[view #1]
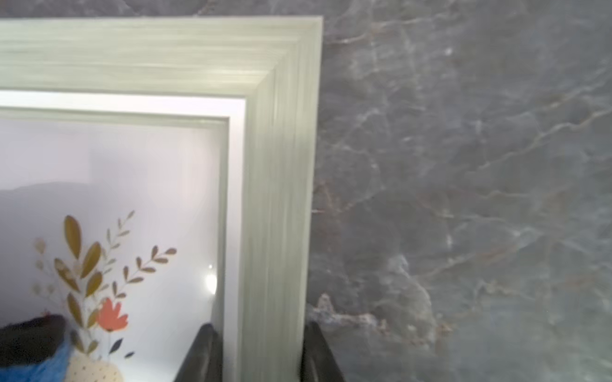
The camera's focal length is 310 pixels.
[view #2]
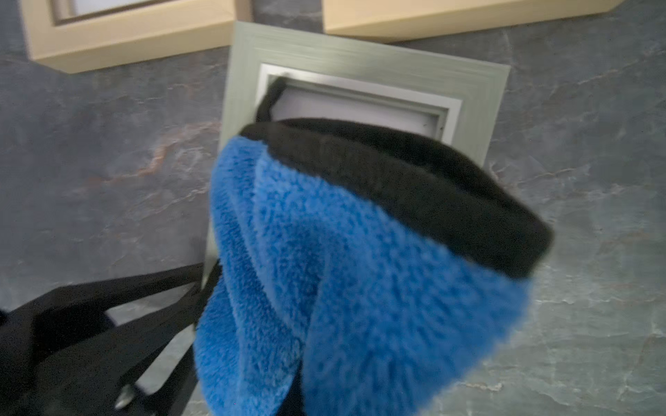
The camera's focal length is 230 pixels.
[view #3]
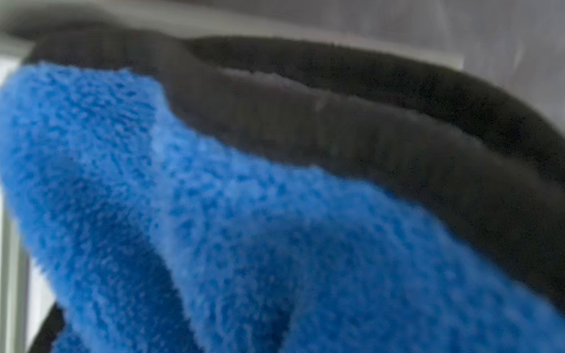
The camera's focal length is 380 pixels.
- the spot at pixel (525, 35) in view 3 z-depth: 4.3 inches.
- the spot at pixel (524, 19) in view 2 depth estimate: 4.8 inches.
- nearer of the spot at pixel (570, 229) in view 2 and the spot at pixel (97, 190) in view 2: The spot at pixel (570, 229) in view 2.
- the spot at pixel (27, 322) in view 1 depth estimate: 3.7 inches.
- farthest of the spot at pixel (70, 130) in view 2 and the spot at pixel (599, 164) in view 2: The spot at pixel (70, 130) in view 2.
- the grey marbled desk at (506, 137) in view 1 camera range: 3.7 inches.
